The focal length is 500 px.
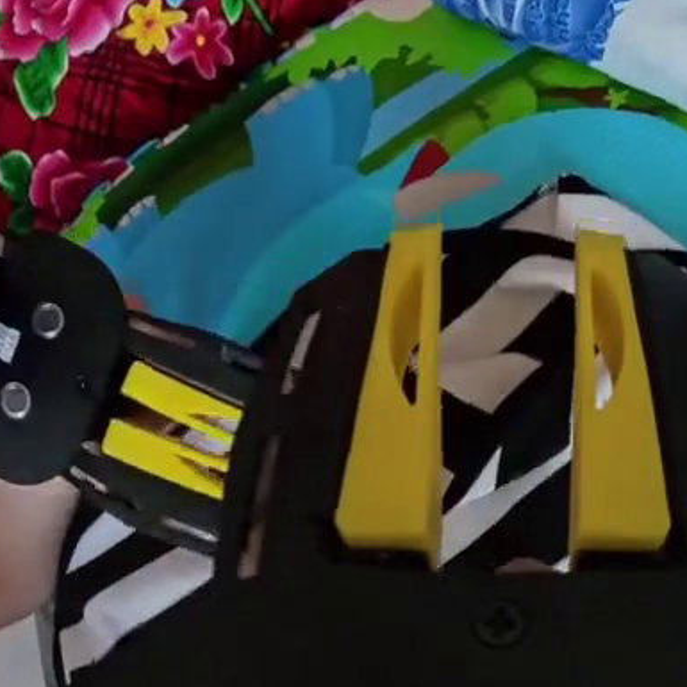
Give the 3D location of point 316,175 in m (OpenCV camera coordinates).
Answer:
(-0.027, -0.139, 0.414)

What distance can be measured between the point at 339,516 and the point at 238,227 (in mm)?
393

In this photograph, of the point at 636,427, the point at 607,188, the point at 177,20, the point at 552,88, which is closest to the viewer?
the point at 636,427

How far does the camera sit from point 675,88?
0.245 m

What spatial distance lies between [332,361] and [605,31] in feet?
1.075

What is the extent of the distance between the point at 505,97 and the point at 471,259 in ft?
0.547

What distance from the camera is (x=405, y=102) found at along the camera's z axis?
404mm

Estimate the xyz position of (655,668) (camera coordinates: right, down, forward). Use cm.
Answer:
(2.9, 3.7, 4.2)

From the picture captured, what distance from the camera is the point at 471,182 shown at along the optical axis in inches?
13.26

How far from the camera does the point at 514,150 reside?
0.330 meters

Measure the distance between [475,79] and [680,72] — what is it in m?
0.186

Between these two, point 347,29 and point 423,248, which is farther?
point 347,29

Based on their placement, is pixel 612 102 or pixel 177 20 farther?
pixel 177 20

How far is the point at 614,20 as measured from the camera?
254 millimetres

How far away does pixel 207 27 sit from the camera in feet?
1.589

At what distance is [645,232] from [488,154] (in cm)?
14.5

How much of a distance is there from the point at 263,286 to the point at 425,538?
1.114 feet

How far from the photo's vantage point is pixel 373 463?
0.074 m

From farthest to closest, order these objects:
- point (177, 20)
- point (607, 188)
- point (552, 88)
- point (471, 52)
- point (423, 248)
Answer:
1. point (177, 20)
2. point (471, 52)
3. point (552, 88)
4. point (607, 188)
5. point (423, 248)

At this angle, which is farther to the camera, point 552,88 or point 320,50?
point 320,50

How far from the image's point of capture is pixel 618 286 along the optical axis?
8.5 centimetres

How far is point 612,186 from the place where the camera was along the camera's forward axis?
28.1cm

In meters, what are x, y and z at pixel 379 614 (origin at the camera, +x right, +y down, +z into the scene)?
(0.002, 0.031, 0.055)
